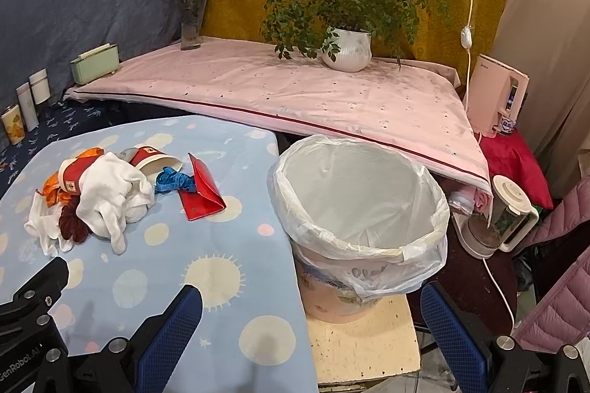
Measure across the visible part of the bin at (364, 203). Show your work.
Physical span ≈ 22.2 cm
Edge pixels: (273, 209), (446, 231)
Span in pixels = √((446 − 273)² + (231 − 209)²) = 174 px
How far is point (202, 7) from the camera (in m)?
0.900
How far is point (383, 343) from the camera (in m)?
0.458
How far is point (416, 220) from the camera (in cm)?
42.2
